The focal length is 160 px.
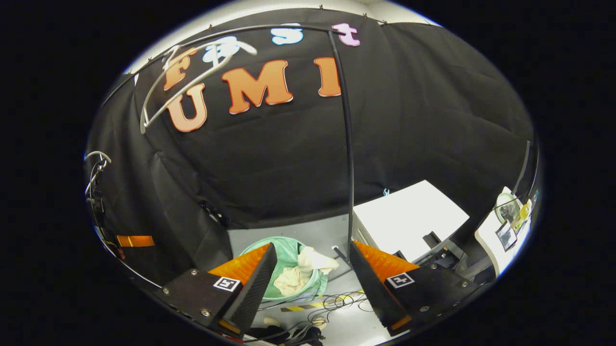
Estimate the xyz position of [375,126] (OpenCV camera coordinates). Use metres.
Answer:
(0.509, -0.440, 1.042)

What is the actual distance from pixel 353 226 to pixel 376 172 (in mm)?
756

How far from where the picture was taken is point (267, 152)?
3.198 feet

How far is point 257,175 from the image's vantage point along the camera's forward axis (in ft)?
3.465

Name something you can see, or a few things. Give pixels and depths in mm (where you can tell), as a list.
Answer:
- black rack pole (348, 144): 462 mm
- white cabinet (406, 218): 571 mm
- hanger (188, 83)
- hamper (284, 247): 693 mm

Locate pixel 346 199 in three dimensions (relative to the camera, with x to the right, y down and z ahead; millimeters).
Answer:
(342, 233, 1342)

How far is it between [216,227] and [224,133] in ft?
3.176

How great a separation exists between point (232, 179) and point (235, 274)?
3.607ft

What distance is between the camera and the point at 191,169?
0.947 m

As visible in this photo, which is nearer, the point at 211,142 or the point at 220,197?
the point at 211,142

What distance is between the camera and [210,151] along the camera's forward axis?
2.910ft

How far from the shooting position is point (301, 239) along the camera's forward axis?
1.211 meters

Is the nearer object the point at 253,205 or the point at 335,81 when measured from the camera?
the point at 335,81

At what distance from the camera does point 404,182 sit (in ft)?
4.547

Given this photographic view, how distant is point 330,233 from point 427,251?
0.906 metres

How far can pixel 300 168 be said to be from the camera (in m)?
1.090

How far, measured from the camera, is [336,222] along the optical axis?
1.322m

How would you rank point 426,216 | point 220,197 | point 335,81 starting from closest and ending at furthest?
1. point 426,216
2. point 335,81
3. point 220,197
